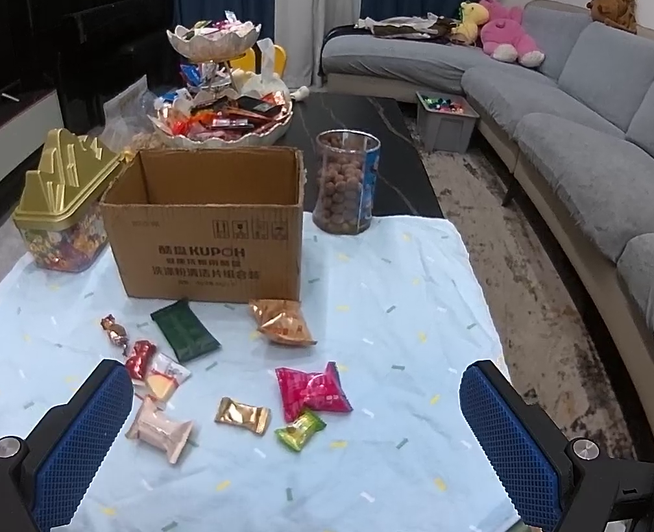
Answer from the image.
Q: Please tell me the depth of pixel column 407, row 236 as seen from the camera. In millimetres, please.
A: Roughly 625 millimetres.
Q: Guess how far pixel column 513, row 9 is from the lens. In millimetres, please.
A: Close to 2121 millimetres.
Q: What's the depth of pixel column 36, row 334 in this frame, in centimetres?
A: Pixel column 36, row 334 sits about 42.3 centimetres away.
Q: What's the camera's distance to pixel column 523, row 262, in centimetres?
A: Maybe 123.7 centimetres.
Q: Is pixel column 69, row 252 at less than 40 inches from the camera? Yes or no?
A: yes
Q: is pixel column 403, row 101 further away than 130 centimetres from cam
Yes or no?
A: yes
